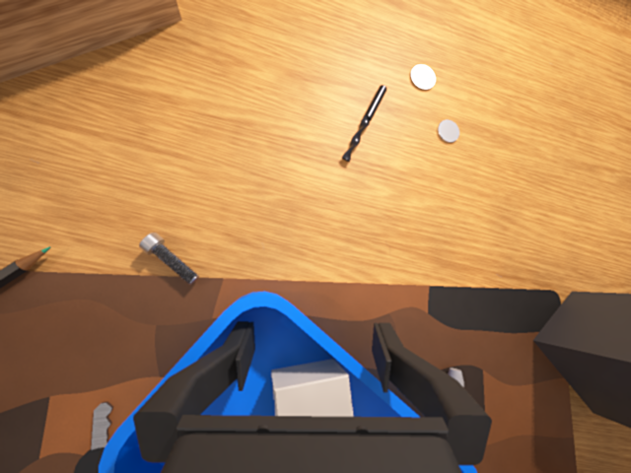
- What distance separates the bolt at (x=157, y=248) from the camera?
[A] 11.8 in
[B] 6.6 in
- [B]
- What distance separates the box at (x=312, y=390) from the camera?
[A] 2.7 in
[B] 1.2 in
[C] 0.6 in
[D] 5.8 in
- [D]
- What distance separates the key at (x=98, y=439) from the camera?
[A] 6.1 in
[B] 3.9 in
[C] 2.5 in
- [A]
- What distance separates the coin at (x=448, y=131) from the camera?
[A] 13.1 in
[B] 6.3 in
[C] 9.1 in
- [C]
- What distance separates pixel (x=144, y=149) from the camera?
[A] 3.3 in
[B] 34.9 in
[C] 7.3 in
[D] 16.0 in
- [C]
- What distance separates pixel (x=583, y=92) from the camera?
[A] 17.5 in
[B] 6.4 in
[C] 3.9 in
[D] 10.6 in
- [D]
